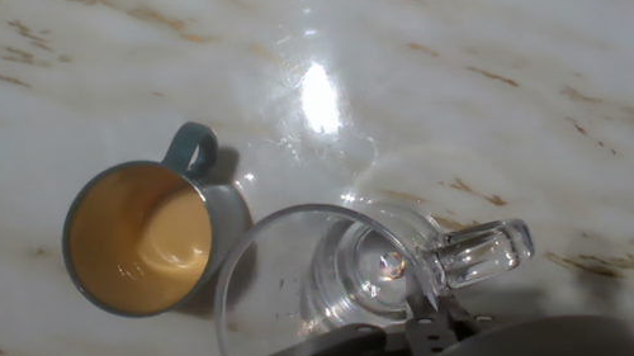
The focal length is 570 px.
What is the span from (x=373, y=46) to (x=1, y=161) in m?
0.280

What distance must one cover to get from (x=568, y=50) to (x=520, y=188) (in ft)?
0.339

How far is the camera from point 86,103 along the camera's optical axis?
42.0cm

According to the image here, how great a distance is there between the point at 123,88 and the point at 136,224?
10.0cm

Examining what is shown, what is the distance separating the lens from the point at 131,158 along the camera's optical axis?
41.8 centimetres

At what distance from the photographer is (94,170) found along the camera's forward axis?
1.376 ft

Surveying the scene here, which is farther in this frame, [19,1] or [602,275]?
[19,1]

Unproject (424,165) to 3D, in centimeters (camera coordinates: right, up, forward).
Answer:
(7.6, 0.9, 40.6)

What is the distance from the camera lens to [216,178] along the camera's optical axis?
0.401 m

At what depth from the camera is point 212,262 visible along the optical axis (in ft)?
0.954

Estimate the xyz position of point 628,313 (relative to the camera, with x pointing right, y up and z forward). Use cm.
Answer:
(21.8, -9.5, 39.7)

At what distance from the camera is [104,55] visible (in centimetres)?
42.0

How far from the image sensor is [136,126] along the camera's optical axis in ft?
1.372

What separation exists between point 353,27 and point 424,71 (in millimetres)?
60

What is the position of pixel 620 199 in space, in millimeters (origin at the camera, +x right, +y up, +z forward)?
(213, -15, 397)

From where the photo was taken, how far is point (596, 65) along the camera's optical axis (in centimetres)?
39.9

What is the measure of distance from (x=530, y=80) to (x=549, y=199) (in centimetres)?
8.5

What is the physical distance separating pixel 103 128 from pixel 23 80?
0.068 metres

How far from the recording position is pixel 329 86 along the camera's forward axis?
16.14 inches
